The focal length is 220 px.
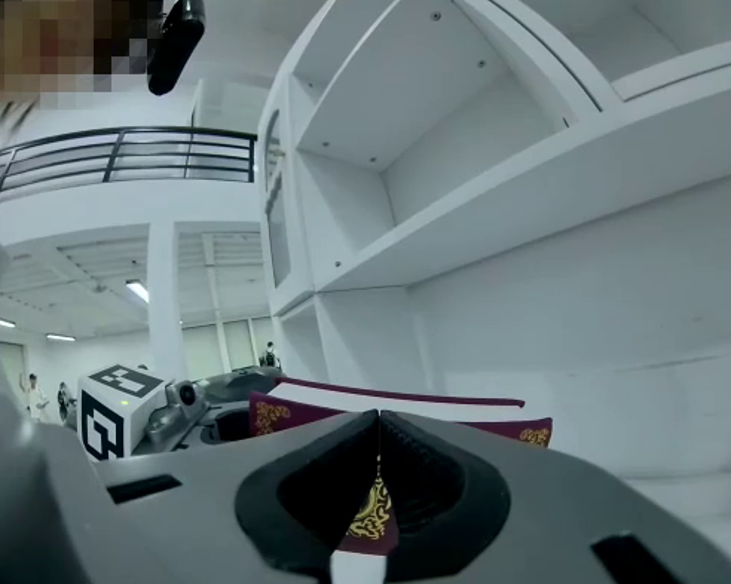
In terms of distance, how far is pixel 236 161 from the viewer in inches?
87.68

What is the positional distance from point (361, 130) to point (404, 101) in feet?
0.341

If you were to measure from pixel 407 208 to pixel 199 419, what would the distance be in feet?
1.741

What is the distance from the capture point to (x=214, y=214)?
1787 millimetres

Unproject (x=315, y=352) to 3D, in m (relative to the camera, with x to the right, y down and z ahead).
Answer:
(-0.145, 0.174, 0.627)

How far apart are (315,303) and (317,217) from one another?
0.552 feet

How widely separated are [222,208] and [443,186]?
210.4 cm

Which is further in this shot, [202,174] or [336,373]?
[202,174]

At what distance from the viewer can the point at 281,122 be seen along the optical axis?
0.481 meters

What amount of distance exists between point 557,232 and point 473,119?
0.271 m

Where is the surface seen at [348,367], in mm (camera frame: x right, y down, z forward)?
(-31, 134, 385)

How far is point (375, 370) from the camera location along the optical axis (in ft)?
1.353

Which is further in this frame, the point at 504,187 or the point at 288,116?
the point at 288,116

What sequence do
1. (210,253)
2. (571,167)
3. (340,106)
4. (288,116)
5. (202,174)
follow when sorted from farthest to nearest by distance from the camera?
1. (210,253)
2. (202,174)
3. (288,116)
4. (340,106)
5. (571,167)

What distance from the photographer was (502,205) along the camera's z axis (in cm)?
16.9

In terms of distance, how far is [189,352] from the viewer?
4.493 meters

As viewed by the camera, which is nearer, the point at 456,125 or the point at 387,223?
the point at 456,125

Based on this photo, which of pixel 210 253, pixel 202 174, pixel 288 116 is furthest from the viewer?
pixel 210 253

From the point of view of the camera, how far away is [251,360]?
572.4 cm

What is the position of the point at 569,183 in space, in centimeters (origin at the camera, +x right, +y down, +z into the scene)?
(16.2, -9.1, 13.2)

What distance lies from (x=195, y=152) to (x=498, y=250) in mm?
3073

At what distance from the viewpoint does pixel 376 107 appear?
364 millimetres

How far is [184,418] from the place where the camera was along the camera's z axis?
14.4cm
